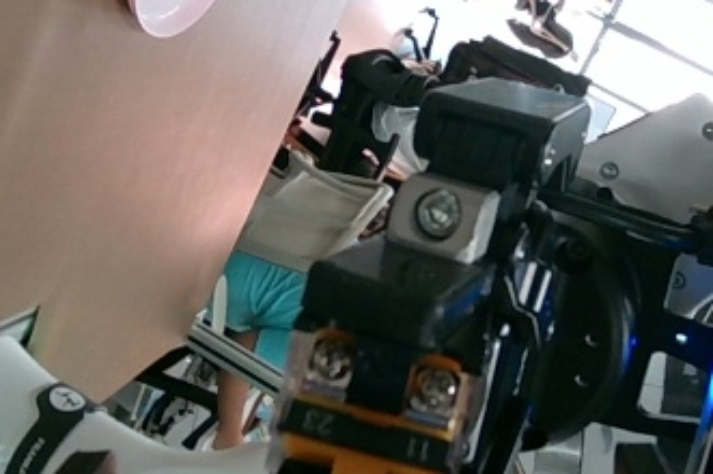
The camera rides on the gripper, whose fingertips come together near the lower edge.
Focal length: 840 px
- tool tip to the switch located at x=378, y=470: 4 mm
